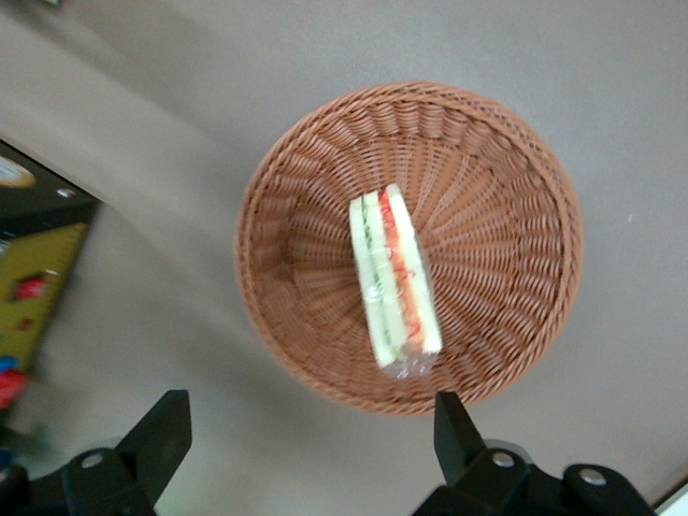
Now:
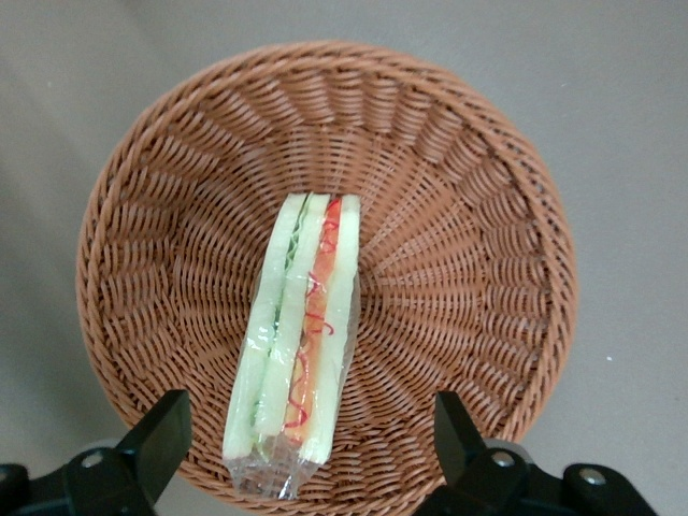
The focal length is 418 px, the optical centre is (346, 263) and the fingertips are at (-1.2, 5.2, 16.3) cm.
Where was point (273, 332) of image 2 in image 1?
[379, 288]
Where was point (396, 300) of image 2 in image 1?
[450, 240]
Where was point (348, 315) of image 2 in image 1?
[420, 260]
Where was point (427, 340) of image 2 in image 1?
[483, 259]
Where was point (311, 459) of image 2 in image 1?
[432, 350]
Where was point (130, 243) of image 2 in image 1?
[265, 274]
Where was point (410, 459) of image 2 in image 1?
[504, 344]
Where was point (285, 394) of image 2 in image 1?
[401, 320]
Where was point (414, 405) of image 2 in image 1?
[494, 308]
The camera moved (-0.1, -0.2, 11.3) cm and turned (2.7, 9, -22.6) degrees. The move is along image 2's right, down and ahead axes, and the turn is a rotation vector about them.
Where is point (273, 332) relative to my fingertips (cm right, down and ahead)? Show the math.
Match in image 1: (379, 288)
Lens distortion: small
With the camera's turn undone = (379, 288) rotated by (-2.7, -9, 22.6) degrees = (299, 305)
Parallax in y = 305 - 332 = -27 px
Pixels from centre = 305 - 263 = 42 px
Depth = (focal length * move down - pixels from centre * move ahead) / parallax = (418 * (-0.2) - 42 * 11.3) / (-27) = (-83.6 - 474.6) / (-27) = -558.2 / (-27) = 20.7 cm
Right of the camera = (x - centre x) * depth / focal length = (273 - 346) * 20.7 / 418 = -3.6 cm
Down from the camera = (y - centre y) * depth / focal length = (332 - 263) * 20.7 / 418 = 3.4 cm
Offset = (right, down, depth) - fingertips = (-3.6, 3.4, 20.7) - (-1.2, 5.2, 16.3) = (-2.4, -1.8, 4.4) cm
Would closing now pinch that exact spot? no
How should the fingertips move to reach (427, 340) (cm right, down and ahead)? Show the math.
Match in image 1: (483, 259)
Lens distortion: small
With the camera's turn undone = (483, 259) rotated by (-2.7, -9, 22.6) degrees = (403, 317)
Parallax in x = 403 - 427 = -24 px
Pixels from centre = 403 - 346 = 57 px
Depth = (focal length * move right - pixels from centre * move ahead) / parallax = (418 * (-0.1) - 57 * 11.3) / (-24) = (-41.8 - 644.1) / (-24) = -685.9 / (-24) = 28.6 cm
Right of the camera = (x - centre x) * depth / focal length = (427 - 346) * 28.6 / 418 = 5.5 cm
Down from the camera = (y - centre y) * depth / focal length = (340 - 263) * 28.6 / 418 = 5.3 cm
Offset = (right, down, depth) - fingertips = (5.5, 5.3, 28.6) - (-1.2, 5.2, 16.3) = (6.7, 0.1, 12.3) cm
Would closing now pinch that exact spot? no
